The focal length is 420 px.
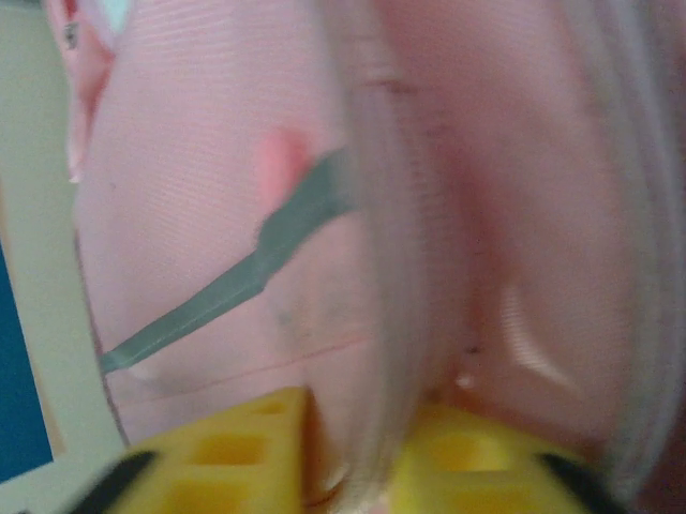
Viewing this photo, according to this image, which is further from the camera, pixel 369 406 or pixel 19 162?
pixel 19 162

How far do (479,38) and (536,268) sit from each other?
41mm

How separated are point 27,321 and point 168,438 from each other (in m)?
0.645

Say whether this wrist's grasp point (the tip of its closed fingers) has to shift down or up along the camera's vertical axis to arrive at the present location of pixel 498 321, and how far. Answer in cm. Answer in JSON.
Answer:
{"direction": "up", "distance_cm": 2.2}

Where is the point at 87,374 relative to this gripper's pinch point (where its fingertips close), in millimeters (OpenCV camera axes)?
(-375, 139, 521)

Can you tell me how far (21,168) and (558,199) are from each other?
698mm

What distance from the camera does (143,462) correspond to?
0.201ft

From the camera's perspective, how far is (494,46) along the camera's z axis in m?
0.071

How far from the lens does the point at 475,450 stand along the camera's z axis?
0.070 m

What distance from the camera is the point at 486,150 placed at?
7.3 cm

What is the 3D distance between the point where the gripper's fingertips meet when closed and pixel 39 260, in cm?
64.4

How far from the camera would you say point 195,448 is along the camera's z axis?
0.222 ft

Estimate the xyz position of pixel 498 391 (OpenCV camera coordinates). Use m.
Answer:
(0.028, 0.024, 0.074)

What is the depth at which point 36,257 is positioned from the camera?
1.897 ft

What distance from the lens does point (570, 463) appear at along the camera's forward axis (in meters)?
0.061

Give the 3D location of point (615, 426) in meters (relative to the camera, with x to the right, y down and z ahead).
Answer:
(0.043, 0.027, 0.066)

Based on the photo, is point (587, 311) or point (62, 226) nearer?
point (587, 311)

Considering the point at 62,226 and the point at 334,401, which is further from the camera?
the point at 62,226

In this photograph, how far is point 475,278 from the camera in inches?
3.00

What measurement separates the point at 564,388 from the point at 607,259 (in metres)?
0.023

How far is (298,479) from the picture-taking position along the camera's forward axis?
0.063 m

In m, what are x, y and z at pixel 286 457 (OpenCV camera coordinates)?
(-0.008, 0.030, 0.063)

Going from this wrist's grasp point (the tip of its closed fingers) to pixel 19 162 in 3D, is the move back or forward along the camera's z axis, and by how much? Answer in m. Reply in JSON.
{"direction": "forward", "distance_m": 0.475}

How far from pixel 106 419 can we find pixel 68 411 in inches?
2.15
